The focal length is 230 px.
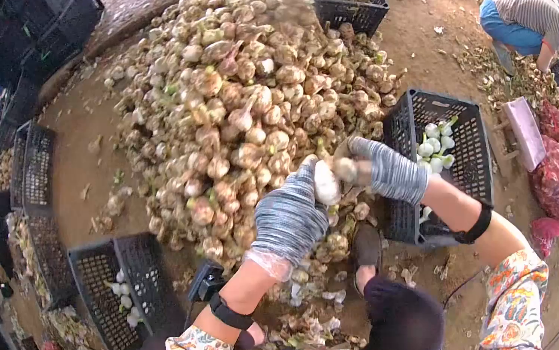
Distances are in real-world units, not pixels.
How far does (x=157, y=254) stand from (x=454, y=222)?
2.668 ft

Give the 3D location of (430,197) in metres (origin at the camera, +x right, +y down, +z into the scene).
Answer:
(0.182, 0.029, 0.236)

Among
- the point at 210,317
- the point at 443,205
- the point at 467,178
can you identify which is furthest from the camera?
the point at 467,178

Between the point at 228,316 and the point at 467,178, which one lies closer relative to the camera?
the point at 228,316

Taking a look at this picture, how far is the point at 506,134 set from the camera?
69.6 centimetres

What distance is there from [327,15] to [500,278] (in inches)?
34.67

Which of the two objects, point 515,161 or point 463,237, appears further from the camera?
point 515,161

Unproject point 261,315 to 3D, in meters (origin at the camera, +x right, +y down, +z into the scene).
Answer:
(-0.074, 0.466, 0.668)

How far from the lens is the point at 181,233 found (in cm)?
70.2

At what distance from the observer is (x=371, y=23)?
71.5 centimetres

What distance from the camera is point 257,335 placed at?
0.600 m

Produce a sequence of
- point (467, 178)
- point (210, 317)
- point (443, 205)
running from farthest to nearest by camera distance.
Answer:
point (467, 178) → point (210, 317) → point (443, 205)

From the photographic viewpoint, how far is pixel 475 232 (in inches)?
8.50

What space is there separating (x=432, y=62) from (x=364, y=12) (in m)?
0.446

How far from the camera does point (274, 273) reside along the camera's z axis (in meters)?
0.247

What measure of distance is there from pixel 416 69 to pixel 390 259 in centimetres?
80.7

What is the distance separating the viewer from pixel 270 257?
0.249 m

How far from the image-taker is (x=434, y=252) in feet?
2.154

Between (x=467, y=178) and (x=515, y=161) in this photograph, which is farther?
(x=515, y=161)

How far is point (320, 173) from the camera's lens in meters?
0.286

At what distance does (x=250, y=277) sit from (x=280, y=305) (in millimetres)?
518

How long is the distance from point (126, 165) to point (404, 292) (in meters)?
1.001

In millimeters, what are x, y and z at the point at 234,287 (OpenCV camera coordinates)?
(-62, 144, 269)
